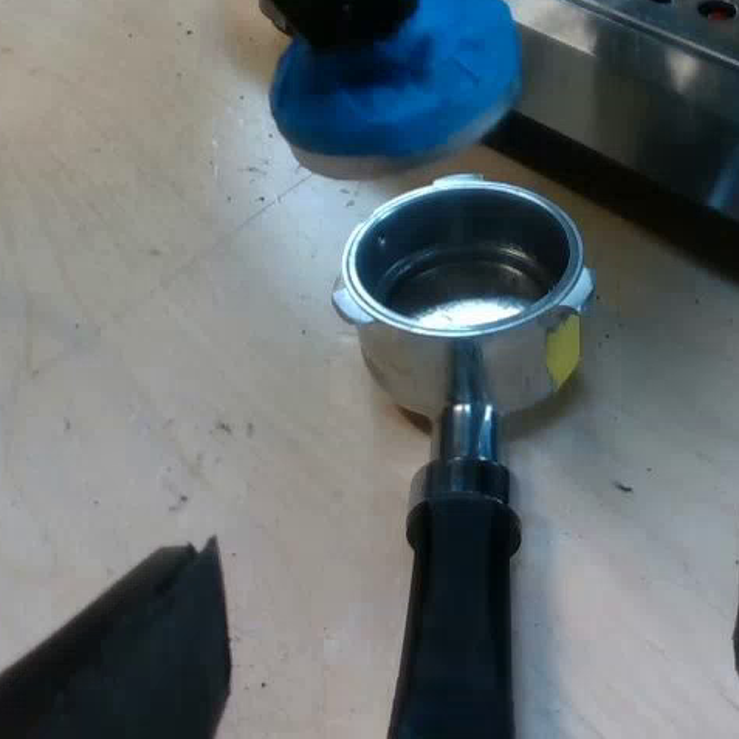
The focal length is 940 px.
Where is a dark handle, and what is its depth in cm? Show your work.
Location: (456, 685)
Edge pixels: (407, 616), (508, 618)
Apparent size = sqrt((508 - 407)^2 + (618 - 616)^2) = 101 px
Actual size: about 2.0 cm
Distance = focal length * actual size / apparent size = 940 * 2.0 / 101 = 18.6 cm
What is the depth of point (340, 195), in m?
0.308
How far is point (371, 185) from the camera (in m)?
0.311
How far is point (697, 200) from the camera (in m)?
0.265
